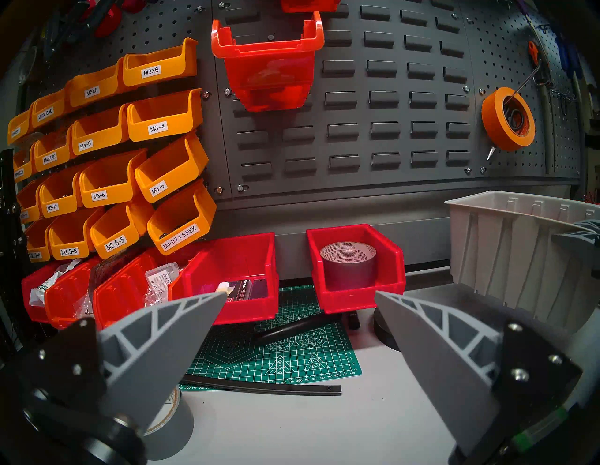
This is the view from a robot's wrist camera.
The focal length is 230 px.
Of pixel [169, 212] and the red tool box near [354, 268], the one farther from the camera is pixel [169, 212].
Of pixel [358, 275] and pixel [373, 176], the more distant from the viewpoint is pixel [373, 176].
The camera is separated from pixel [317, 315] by 0.380 m.
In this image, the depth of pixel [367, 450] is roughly 0.186 m.
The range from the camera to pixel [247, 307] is 0.257 m.
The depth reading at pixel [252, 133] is 0.354 m.
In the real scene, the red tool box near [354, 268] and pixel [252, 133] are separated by 0.260 m, point to point.
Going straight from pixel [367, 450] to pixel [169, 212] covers 0.412 m.
